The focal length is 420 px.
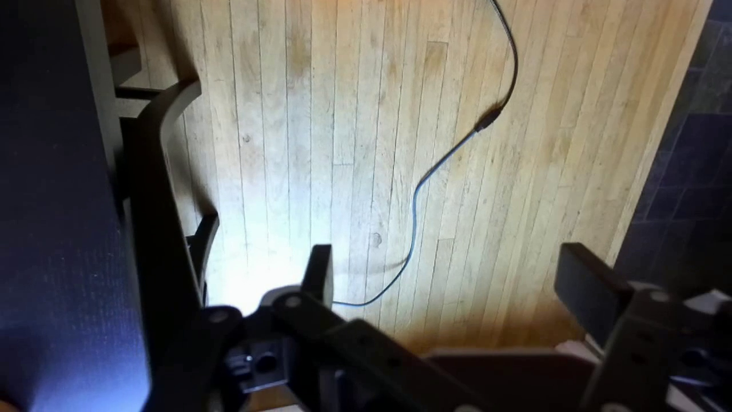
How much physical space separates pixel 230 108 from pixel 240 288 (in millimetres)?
617

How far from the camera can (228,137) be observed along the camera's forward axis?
1.200m

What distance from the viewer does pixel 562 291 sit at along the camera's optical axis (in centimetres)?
15.4

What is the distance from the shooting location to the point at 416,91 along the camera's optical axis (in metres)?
1.300

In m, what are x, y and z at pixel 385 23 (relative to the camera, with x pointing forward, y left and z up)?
(1.181, -0.048, 0.521)

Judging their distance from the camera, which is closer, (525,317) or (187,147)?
(187,147)

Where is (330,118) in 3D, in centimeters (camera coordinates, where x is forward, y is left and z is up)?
(126.0, 11.5, 27.1)

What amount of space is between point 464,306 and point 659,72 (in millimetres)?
1167

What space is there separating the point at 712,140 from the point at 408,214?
1443 mm

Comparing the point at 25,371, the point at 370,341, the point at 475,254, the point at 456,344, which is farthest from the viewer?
the point at 456,344

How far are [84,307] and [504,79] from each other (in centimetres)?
130.6

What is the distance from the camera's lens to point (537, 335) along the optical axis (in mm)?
2025

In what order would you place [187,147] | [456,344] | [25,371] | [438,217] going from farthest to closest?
1. [456,344]
2. [438,217]
3. [187,147]
4. [25,371]

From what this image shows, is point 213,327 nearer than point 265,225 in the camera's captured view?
Yes

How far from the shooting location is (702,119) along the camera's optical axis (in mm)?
1768

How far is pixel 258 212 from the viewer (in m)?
1.329

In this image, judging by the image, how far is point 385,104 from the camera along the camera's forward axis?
1.290 m

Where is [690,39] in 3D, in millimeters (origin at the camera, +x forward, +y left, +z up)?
(1526, -1169, 615)

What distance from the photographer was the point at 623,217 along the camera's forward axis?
185.8 cm

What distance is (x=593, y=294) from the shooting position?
5.29 inches

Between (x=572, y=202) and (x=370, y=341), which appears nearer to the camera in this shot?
(x=370, y=341)

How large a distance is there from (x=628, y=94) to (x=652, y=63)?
0.413 ft

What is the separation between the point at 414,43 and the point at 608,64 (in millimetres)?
741
